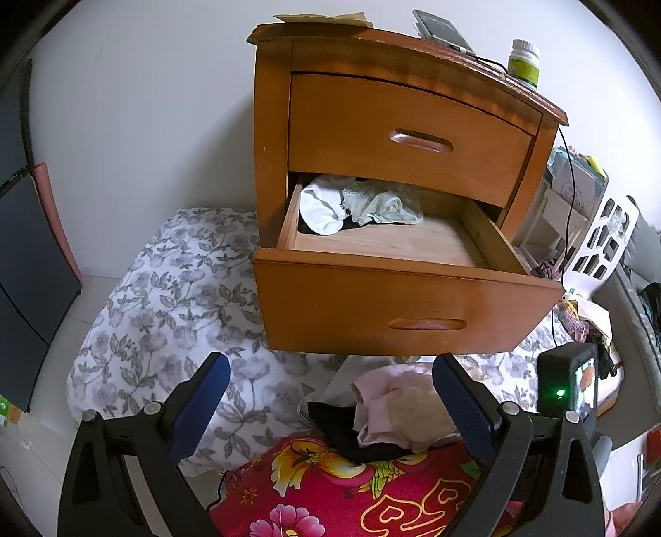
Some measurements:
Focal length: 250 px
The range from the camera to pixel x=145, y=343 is 40.7 centimeters.
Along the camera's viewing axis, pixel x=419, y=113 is 27.3 centimeters out.
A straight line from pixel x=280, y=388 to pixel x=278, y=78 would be 46.5 centimeters long.
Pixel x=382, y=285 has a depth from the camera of 22.8 centimeters.
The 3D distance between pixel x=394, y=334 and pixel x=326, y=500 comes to 19.5 centimeters.
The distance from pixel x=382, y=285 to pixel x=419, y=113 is 25.0 centimeters.
